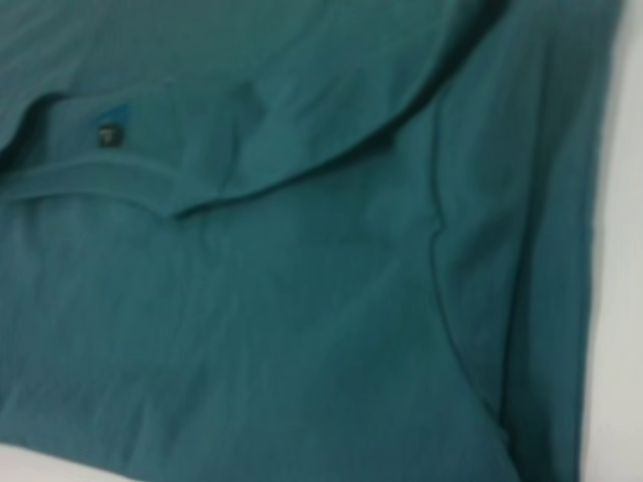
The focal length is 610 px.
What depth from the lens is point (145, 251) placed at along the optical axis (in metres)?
0.330

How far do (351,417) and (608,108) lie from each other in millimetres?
164

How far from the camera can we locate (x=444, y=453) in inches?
8.72

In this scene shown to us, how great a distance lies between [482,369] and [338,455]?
0.212ft

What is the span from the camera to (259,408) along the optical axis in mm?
257

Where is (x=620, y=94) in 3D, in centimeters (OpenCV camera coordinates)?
(12.1, -6.1, 25.4)

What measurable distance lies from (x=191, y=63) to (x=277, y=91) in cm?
7.9

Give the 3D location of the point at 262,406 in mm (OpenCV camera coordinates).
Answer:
(-27, 68, 256)

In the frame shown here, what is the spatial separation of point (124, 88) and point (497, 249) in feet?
0.899

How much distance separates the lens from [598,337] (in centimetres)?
21.8

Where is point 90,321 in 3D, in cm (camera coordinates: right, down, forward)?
(-12.5, 4.1, 32.4)

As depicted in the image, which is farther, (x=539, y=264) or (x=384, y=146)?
(x=384, y=146)

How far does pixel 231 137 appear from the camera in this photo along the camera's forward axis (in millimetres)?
339

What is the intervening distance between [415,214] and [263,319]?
0.274ft

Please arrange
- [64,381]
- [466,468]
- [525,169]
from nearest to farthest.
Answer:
[466,468] < [525,169] < [64,381]

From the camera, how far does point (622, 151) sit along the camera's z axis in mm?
244

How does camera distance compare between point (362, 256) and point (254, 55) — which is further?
point (254, 55)

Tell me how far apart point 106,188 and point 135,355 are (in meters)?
0.115

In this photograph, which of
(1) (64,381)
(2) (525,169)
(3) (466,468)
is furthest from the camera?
(1) (64,381)

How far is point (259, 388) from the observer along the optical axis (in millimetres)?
261

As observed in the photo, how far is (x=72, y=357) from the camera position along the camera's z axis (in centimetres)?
31.8

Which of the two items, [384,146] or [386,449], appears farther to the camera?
[384,146]

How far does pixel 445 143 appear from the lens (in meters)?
0.276
